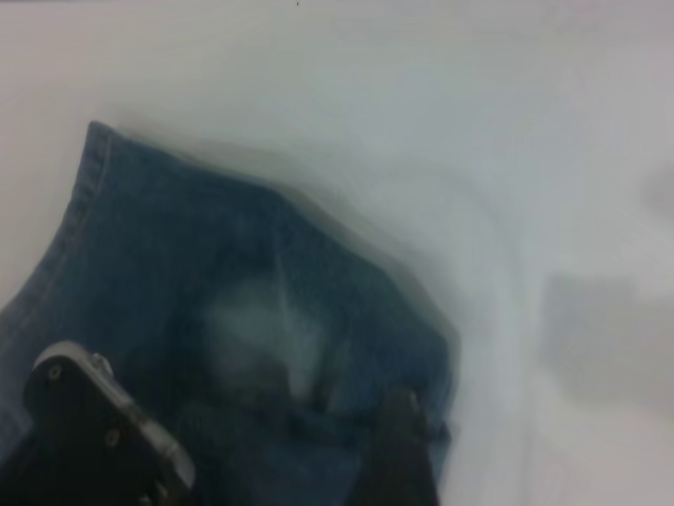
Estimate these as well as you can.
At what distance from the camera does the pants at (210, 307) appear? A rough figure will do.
Roughly 35 centimeters
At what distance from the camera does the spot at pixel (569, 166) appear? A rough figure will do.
Roughly 31 centimeters
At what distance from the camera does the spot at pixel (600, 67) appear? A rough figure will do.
Roughly 31 centimeters
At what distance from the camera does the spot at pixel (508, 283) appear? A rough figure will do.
Roughly 32 centimeters
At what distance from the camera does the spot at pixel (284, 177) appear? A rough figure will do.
Roughly 36 centimeters
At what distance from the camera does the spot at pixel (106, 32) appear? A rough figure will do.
Roughly 41 centimeters
